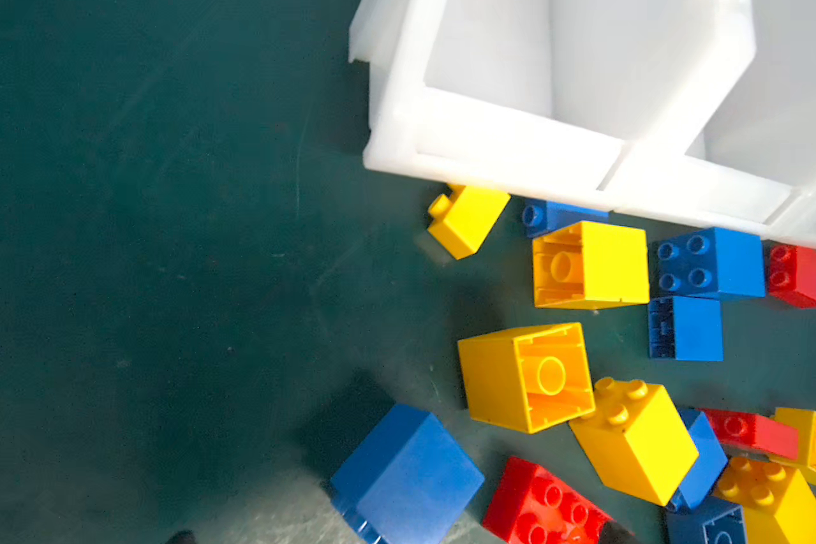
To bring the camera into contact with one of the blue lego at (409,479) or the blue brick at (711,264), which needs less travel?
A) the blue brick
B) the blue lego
B
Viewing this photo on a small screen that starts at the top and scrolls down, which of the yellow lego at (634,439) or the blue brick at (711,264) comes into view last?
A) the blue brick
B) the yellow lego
B
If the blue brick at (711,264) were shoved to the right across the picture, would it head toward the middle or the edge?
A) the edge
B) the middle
A
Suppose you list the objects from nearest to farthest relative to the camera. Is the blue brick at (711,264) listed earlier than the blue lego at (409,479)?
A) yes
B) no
B
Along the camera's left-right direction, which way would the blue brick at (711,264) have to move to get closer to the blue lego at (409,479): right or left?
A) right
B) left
B
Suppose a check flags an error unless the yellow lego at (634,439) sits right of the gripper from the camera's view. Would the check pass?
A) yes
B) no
A
